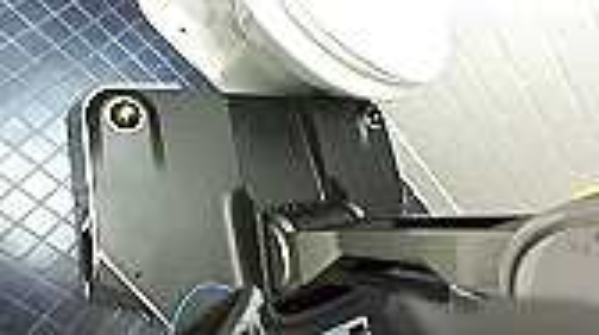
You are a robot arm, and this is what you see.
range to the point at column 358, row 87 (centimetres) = 59
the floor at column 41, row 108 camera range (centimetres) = 67
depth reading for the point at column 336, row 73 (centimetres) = 56
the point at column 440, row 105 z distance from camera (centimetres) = 95
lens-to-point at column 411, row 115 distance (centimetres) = 104
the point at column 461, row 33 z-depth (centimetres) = 76
